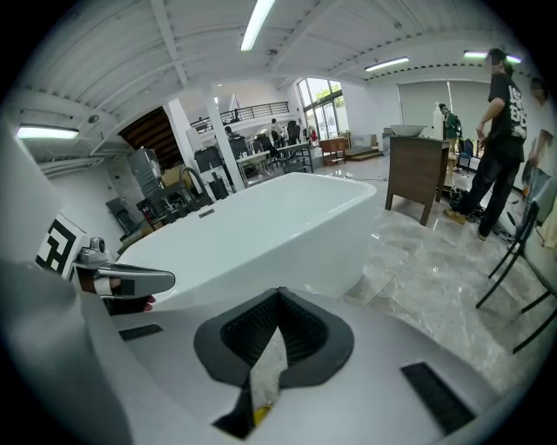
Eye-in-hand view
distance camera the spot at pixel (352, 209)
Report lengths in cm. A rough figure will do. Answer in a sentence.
Measured from the camera, the spot at pixel (352, 209) is 38cm away.
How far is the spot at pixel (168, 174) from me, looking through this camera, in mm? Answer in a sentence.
The distance from the camera to the spot at pixel (168, 174) is 2231mm.
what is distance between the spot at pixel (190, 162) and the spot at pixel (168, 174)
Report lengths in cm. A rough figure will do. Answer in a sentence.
The spot at pixel (190, 162) and the spot at pixel (168, 174) are 55cm apart.
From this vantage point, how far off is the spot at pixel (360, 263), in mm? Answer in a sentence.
The camera sees the spot at pixel (360, 263) at a depth of 602mm.
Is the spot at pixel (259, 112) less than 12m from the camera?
Yes
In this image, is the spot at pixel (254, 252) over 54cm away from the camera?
No
